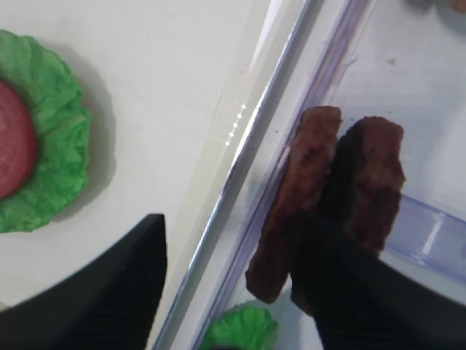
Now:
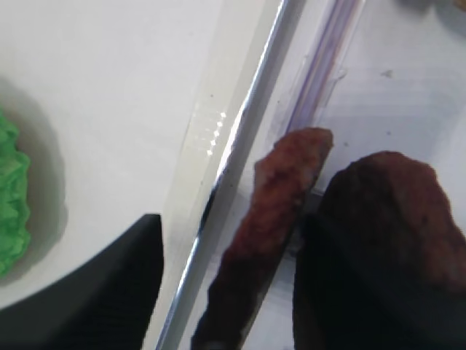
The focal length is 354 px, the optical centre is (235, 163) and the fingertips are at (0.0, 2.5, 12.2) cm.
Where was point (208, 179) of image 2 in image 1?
[234, 143]
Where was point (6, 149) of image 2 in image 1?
[74, 104]
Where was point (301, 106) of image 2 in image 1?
[317, 84]
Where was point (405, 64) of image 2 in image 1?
[408, 55]
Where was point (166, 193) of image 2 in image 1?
[200, 151]
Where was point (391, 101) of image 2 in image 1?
[393, 85]
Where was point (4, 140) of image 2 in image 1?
[73, 97]
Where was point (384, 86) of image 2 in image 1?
[389, 72]
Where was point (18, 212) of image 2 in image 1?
[81, 157]
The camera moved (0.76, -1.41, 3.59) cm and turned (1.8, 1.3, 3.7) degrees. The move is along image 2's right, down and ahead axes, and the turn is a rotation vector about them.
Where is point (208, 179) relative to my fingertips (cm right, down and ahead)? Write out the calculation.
Match in image 1: (234, 143)
Lens distortion: small
With the camera's turn undone = (234, 143) rotated by (-1.8, -1.3, -3.7) degrees = (225, 154)
Disparity in y = 154 - 179 = -25 px
Pixels from centre = 154 - 163 = -9 px
Depth = (focal length * move down - pixels from centre * move ahead) / disparity = (354 * (-1.41) - (-9) * 3.59) / (-25) = (-499.14 - (-32.31)) / (-25) = -466.83 / (-25) = 18.7 cm
Right of the camera = (x - centre x) * depth / focal length = (208 - 235) * 18.7 / 354 = -1.4 cm
Down from the camera = (y - centre y) * depth / focal length = (179 - 163) * 18.7 / 354 = 0.8 cm
From the fingertips = (right, down, depth) - fingertips = (-1.4, 0.8, 18.7) - (0.0, 2.5, 12.2) = (-1.4, -1.7, 6.5) cm
If I closed now, would that point be between the fingertips? no
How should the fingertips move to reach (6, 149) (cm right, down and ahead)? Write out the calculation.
Match in image 1: (74, 104)
Lens distortion: small
With the camera's turn undone = (74, 104) rotated by (-1.8, -1.3, -3.7) degrees = (62, 126)
Disparity in x = 62 - 6 = 56 px
Pixels from centre = 62 - 235 = -173 px
Depth = (focal length * move right - pixels from centre * move ahead) / disparity = (354 * 0.76 - (-173) * 3.59) / 56 = (269.04 - (-621.07)) / 56 = 890.11 / 56 = 15.9 cm
Right of the camera: about -10.1 cm
Down from the camera: about -0.6 cm
From the fingertips = (right, down, depth) - fingertips = (-10.1, -0.6, 15.9) - (0.0, 2.5, 12.2) = (-10.1, -3.1, 3.7) cm
If I closed now, would that point be between the fingertips? no
